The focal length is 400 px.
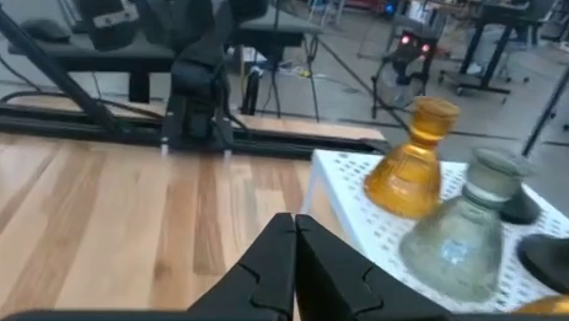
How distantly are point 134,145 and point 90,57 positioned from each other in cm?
33.5

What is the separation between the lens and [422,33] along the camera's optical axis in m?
4.006

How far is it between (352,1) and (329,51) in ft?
2.499

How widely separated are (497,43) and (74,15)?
4.382 meters

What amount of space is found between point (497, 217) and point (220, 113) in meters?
0.502

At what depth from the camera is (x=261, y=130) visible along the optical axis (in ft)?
2.466

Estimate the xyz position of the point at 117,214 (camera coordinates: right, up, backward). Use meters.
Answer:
(-0.214, -0.069, -0.497)

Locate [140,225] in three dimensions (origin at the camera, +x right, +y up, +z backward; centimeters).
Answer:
(-18.0, -8.1, -48.8)

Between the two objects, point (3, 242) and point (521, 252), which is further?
point (3, 242)

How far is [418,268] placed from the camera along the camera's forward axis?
0.275 metres

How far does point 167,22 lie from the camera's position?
1.235 ft

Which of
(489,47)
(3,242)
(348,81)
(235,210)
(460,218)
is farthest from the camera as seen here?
(489,47)

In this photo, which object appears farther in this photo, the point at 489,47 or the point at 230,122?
the point at 489,47

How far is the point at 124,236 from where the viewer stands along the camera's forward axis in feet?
1.524

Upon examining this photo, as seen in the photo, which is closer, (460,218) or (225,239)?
(460,218)

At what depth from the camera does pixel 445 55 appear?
15.057 feet

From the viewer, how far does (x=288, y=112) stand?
9.826 ft

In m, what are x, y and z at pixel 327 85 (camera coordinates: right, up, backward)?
(0.393, 0.695, -3.750)

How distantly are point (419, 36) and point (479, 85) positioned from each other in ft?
3.236

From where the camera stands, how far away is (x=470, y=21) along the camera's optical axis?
4.296m

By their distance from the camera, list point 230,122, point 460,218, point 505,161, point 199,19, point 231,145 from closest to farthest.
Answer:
point 505,161 → point 460,218 → point 199,19 → point 231,145 → point 230,122

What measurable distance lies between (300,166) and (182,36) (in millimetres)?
363

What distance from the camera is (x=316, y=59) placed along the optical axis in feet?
14.543
